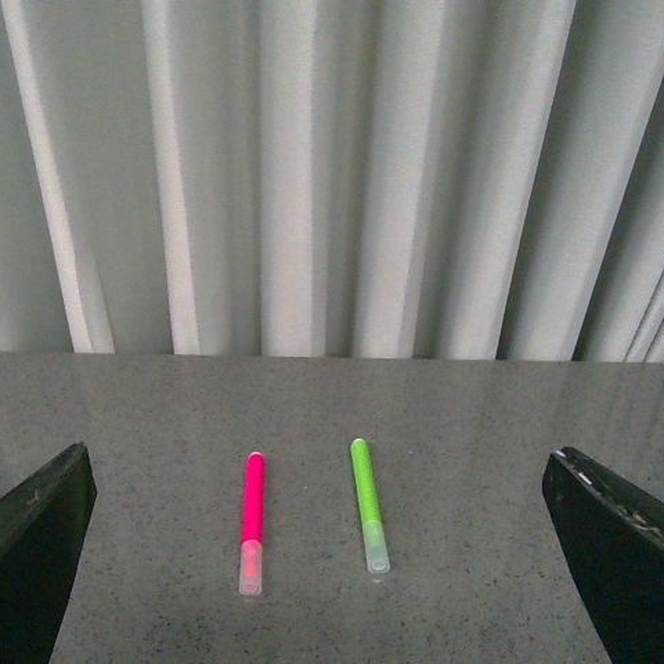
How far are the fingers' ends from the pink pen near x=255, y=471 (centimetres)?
37.8 cm
